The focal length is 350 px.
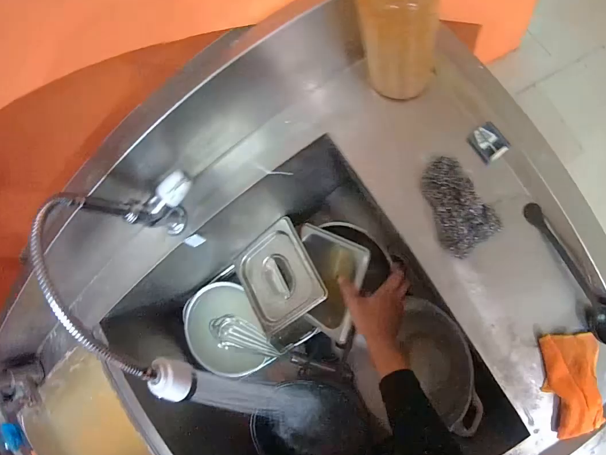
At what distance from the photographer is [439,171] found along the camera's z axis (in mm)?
406

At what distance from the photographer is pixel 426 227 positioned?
40.8cm

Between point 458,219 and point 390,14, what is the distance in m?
0.237

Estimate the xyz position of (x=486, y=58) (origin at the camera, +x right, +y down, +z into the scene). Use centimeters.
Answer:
(44.3, -44.3, 73.1)

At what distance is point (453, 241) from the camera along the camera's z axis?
37.9cm

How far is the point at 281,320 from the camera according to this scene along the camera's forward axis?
0.640 metres

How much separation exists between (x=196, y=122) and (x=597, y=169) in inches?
42.90

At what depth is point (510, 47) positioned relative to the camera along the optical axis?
26.94 inches

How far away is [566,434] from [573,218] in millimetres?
293

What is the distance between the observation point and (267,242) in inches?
26.94

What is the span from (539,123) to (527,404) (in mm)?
815

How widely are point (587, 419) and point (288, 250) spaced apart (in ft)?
1.862

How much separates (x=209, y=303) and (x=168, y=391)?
0.363 metres

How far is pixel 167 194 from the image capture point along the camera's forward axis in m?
0.427

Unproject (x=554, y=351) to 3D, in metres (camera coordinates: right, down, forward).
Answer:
(0.303, 0.150, 0.330)

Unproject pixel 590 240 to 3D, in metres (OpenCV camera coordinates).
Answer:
(0.360, 0.010, 0.336)

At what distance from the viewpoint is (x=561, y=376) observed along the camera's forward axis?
32.3 cm

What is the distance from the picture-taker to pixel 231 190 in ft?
1.611
